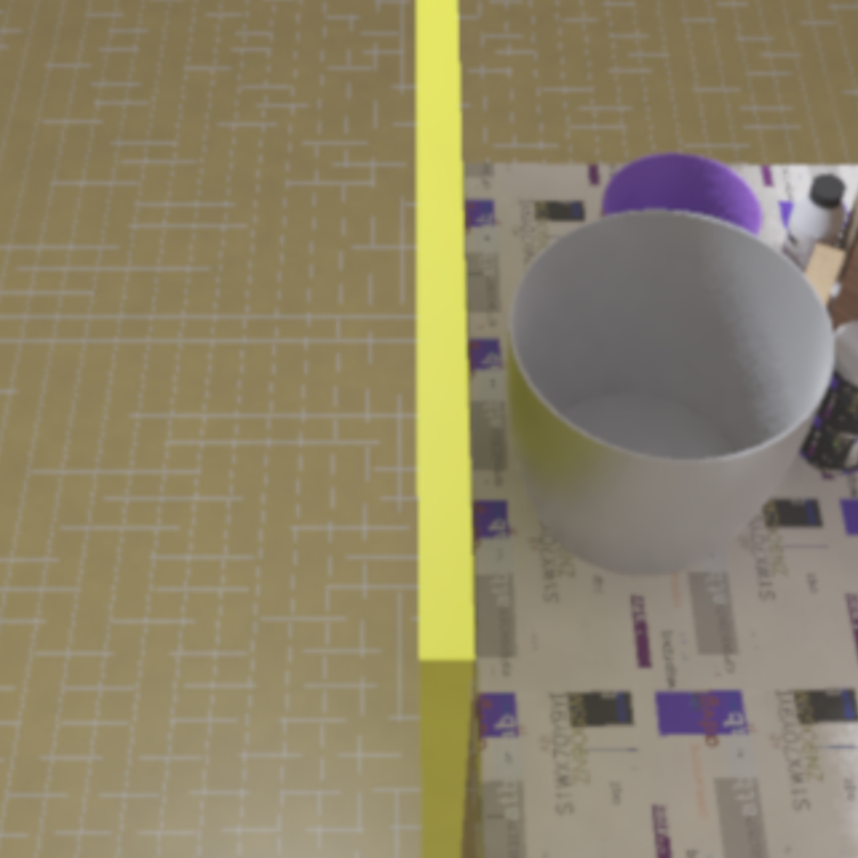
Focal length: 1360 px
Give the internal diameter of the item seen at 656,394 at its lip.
8.6 in
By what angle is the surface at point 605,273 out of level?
87 degrees
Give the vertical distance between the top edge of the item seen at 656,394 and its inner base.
7.4 in
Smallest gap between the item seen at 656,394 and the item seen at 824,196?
6.5 in
